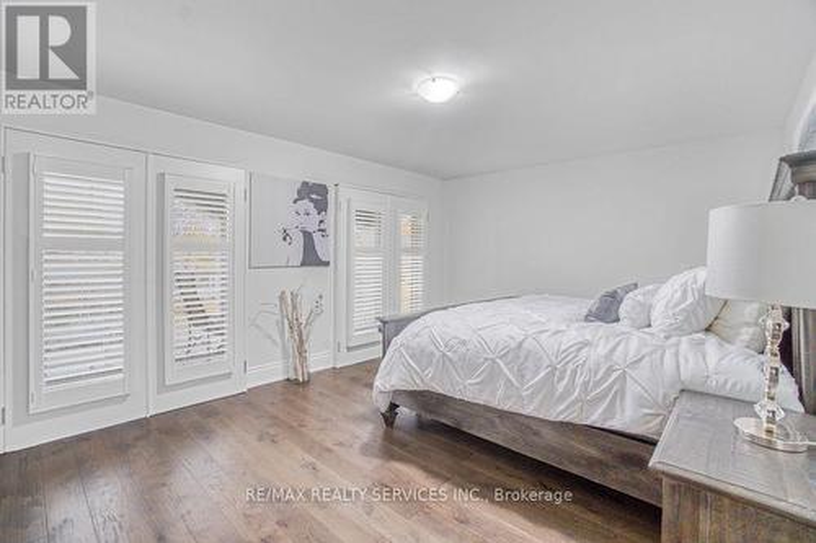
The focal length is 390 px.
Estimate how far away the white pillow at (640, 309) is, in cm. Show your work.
Opposite edges: (647, 284), (635, 328)
Physical size ~ 27.8 cm
Size in pixels = sqrt((647 - 635)**2 + (328 - 284)**2) = 46 px
Distance = focal length * physical size / size in pixels = 390 * 27.8 / 46 = 235.7 cm
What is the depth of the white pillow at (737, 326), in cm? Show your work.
Opposite edges: (708, 329), (765, 329)
Physical size ~ 27.4 cm
Size in pixels = 765 - 708 = 57 px
Distance = focal length * physical size / size in pixels = 390 * 27.4 / 57 = 187.5 cm
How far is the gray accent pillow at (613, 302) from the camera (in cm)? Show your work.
Opposite edges: (584, 319), (637, 283)
Physical size ~ 43.5 cm
Size in pixels = sqrt((637 - 584)**2 + (319 - 283)**2) = 64 px
Distance = focal length * physical size / size in pixels = 390 * 43.5 / 64 = 265.1 cm
